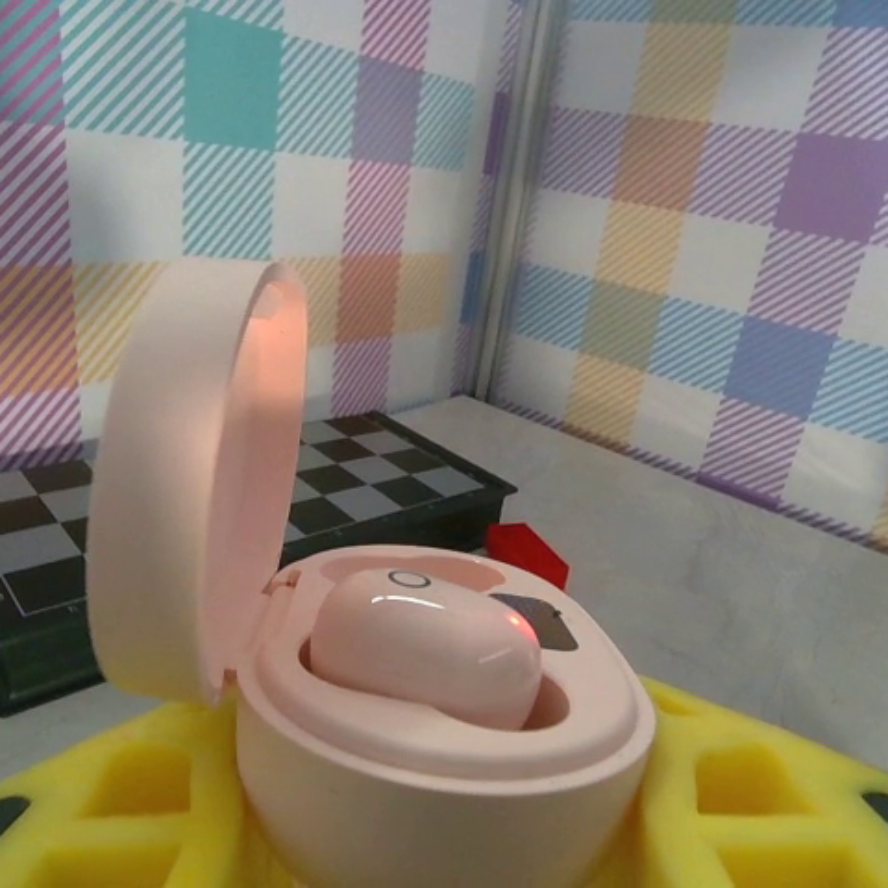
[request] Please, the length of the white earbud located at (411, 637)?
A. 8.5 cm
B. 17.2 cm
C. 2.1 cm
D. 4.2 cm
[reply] C. 2.1 cm
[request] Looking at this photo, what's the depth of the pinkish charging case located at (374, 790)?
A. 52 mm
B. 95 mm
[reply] A. 52 mm
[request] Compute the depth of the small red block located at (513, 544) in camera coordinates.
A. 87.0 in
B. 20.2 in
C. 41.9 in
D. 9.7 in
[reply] B. 20.2 in
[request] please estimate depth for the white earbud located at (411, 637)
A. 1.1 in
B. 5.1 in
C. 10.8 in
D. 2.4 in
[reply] D. 2.4 in
